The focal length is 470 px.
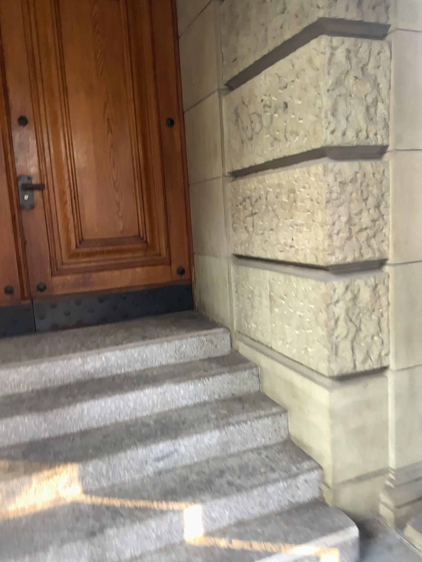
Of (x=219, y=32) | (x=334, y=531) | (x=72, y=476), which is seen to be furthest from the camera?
(x=219, y=32)

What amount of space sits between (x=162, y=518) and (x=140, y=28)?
10.0 feet

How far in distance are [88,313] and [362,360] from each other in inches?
76.6

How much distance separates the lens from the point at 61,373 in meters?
2.62

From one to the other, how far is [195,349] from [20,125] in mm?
1842

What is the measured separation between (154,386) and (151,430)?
0.30 metres

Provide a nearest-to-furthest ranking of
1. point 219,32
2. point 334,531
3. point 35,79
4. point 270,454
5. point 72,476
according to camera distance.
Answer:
1. point 334,531
2. point 72,476
3. point 270,454
4. point 219,32
5. point 35,79

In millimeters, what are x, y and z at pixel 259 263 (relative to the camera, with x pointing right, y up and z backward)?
(275, 63, -2602)

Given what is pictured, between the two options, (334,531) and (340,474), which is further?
(340,474)

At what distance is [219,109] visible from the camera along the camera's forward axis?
2.84 m

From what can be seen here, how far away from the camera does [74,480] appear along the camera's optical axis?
7.04ft

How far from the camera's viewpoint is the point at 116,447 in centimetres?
226

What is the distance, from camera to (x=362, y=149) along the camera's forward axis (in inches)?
82.0

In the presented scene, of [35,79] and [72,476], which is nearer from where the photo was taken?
[72,476]

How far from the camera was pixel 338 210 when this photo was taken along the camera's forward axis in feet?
6.84

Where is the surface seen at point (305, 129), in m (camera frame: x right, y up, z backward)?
(0.43, 0.65, -2.09)

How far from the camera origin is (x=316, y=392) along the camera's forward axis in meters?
2.20

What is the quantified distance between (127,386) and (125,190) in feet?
4.70

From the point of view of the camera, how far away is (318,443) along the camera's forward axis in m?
2.24

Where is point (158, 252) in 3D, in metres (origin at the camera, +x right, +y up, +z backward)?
(-0.39, 0.17, -3.49)

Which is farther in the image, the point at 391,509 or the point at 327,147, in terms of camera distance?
the point at 391,509

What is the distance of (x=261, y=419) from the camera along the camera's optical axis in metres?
2.46

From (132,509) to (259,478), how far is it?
0.59m
